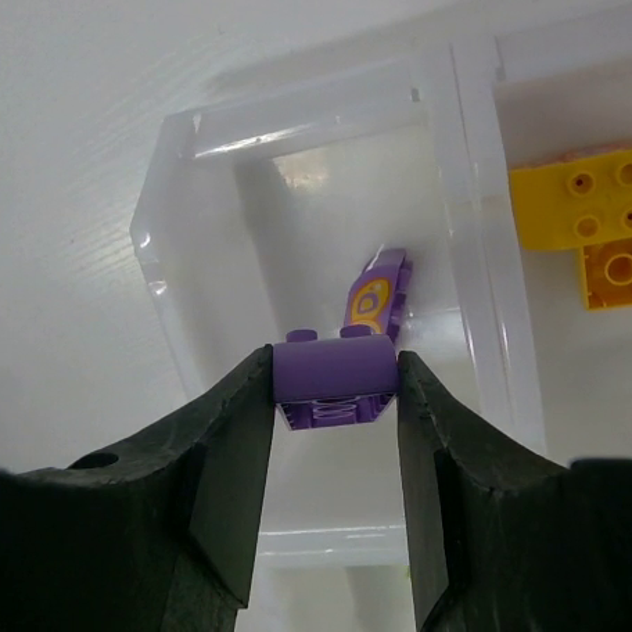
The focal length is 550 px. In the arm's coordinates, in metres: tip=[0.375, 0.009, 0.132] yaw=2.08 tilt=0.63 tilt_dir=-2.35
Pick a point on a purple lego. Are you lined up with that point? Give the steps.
Purple lego: at (331, 381)
Where the gripper would land, going straight down: (336, 364)
Error right in the image ≈ 0.002 m
Error up in the image ≈ -0.001 m
Image right, in the arm's axes = (cos(yaw), sin(yaw)) = (cos(2.08), sin(2.08)) = (-0.487, 0.873)
Image up, in the arm's axes = (-sin(yaw), cos(yaw)) = (-0.873, -0.487)
Move = error right · image right + error up · image up = 0.002 · (-0.487, 0.873) + (-0.001) · (-0.873, -0.487) = (0.000, 0.002) m
New position = tip + move = (0.375, 0.009) + (0.000, 0.002) = (0.375, 0.011) m
Length of the move = √(0.000² + 0.002²) = 0.002 m
Lined up (within 0.02 m)? 0.002 < 0.02, so yes
